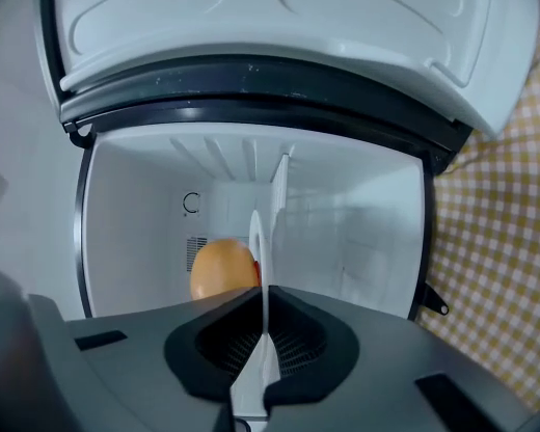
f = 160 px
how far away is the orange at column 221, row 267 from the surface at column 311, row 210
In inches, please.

10

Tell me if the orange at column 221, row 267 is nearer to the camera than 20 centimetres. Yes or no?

yes

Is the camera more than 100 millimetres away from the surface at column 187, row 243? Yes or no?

yes

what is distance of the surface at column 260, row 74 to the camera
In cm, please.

9

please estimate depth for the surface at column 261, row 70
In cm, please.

8

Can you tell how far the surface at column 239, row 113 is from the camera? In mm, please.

121

